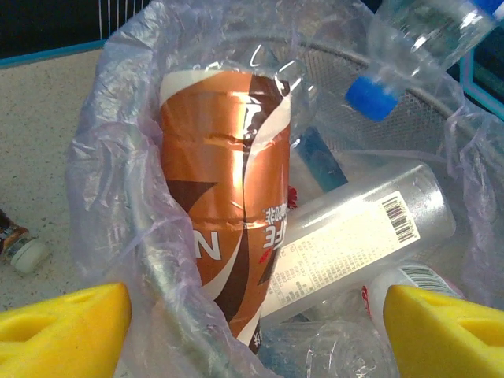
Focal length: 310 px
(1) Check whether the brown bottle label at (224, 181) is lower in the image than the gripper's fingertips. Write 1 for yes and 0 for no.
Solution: 0
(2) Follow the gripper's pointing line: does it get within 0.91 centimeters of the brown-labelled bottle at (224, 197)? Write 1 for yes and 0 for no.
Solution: 0
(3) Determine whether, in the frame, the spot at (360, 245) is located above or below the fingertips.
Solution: above
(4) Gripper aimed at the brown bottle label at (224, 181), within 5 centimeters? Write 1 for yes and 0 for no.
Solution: 1
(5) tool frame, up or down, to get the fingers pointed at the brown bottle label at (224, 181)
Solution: up
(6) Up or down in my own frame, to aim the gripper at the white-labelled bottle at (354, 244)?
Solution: down
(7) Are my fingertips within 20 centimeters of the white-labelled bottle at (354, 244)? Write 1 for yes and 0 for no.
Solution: 1
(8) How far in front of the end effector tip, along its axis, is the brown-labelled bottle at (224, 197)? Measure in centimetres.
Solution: ~3.6 centimeters
